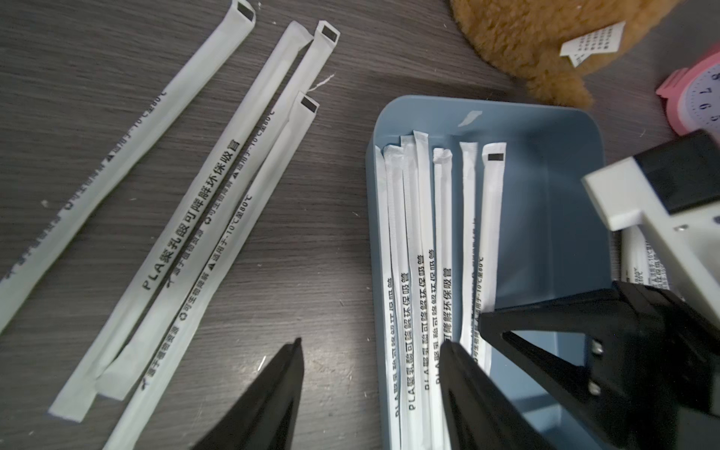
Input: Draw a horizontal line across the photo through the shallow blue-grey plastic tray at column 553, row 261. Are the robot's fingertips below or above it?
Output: below
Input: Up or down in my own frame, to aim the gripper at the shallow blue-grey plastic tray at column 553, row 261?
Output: down
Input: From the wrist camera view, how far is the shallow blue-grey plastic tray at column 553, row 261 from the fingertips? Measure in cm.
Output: 20.2 cm
